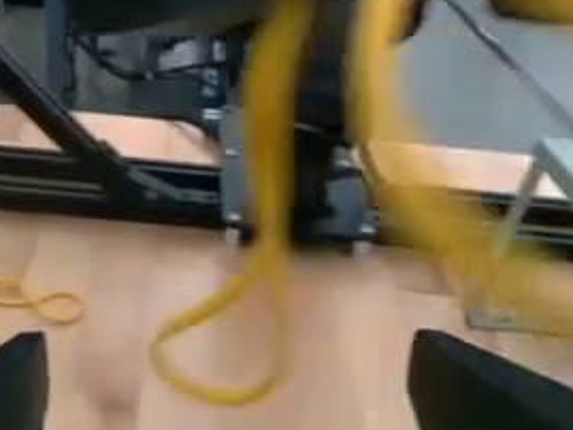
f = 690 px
- Give the depth of the spot at (333, 186) relative to the camera. (Unit: inches)
- 23.6 inches
- Give the depth of the spot at (346, 158) relative to the camera. (Unit: inches)
- 23.3 inches
- Give the depth of the spot at (407, 284) relative to the camera. (Unit: inches)
- 22.3 inches
- Give the depth of the spot at (75, 397) relative to the camera. (Unit: inches)
- 16.0 inches
